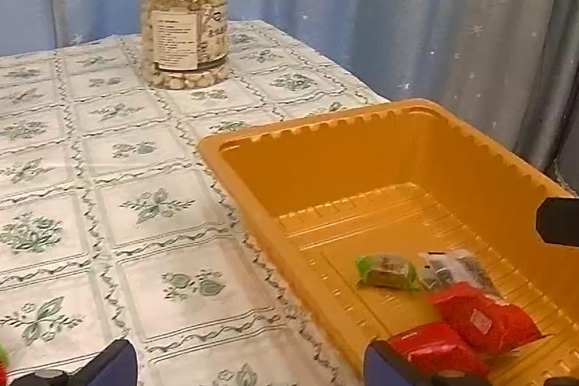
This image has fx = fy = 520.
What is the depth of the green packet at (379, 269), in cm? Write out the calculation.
Physical size: about 3.9 cm
Endpoints: (356, 267), (417, 274)
Size in pixels = sqrt((417 - 356)^2 + (274 - 267)^2) = 61 px
Depth = focal length * physical size / size in pixels = 520 * 3.9 / 61 = 33.2 cm
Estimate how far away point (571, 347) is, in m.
0.279
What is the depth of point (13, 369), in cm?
25.9
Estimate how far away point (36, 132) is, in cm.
46.7
